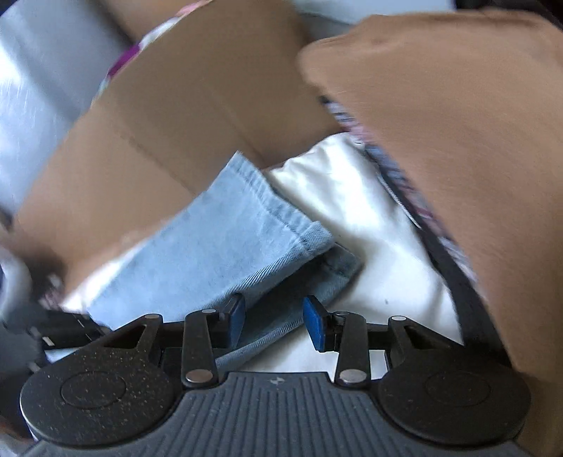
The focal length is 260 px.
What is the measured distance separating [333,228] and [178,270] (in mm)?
173

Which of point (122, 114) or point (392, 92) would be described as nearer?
point (392, 92)

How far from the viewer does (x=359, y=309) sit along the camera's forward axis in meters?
0.17

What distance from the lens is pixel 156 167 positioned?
322 mm

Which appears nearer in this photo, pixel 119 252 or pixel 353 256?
pixel 353 256

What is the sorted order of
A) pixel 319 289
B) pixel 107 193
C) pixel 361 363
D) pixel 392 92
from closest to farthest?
pixel 361 363, pixel 392 92, pixel 319 289, pixel 107 193

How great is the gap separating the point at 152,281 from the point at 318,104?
0.927ft

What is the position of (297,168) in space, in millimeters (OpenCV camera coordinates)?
(18, -77, 273)

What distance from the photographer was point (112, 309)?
0.30 m

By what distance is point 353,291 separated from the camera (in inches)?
7.01

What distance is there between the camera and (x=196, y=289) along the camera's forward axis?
0.24 metres

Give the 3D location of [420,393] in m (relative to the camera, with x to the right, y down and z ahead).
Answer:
(0.032, 0.035, 0.046)

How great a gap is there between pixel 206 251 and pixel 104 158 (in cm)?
22.8

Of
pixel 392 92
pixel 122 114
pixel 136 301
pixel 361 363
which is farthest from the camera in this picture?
pixel 136 301

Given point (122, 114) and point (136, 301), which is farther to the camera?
point (136, 301)

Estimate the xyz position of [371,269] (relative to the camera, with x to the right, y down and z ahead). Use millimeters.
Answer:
(66, 21, 180)

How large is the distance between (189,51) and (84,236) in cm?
45.9

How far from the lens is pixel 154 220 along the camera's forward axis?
1.353ft

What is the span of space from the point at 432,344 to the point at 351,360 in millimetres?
31

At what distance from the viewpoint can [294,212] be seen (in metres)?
0.21

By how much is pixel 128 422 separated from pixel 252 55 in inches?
10.93

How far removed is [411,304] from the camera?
15.1 cm

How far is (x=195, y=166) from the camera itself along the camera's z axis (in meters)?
0.33
